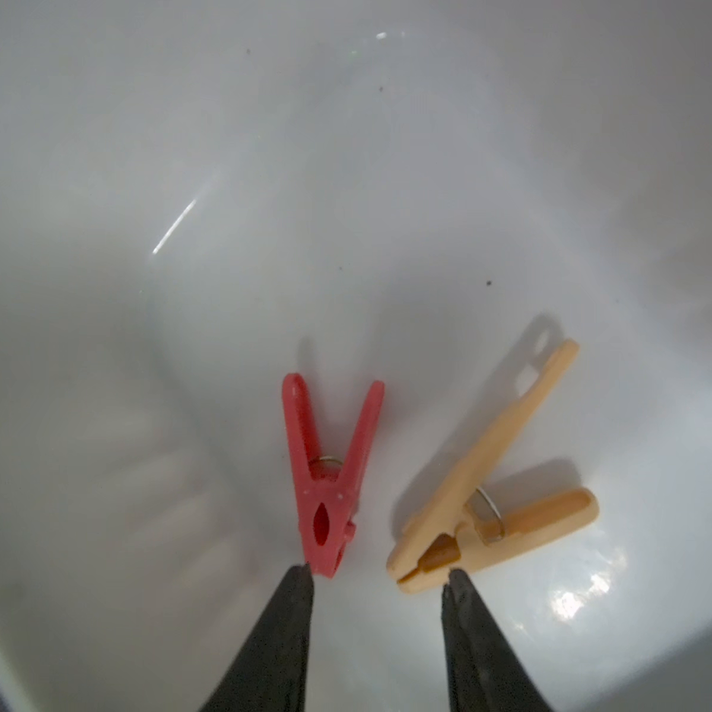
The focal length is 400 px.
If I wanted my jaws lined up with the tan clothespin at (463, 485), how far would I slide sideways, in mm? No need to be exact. right: 20 mm
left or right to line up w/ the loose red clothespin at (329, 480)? left
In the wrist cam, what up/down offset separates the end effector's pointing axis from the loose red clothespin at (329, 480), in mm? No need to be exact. up: 4 mm
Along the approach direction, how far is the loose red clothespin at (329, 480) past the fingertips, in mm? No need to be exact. 29 mm
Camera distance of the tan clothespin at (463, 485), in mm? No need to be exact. 114 mm
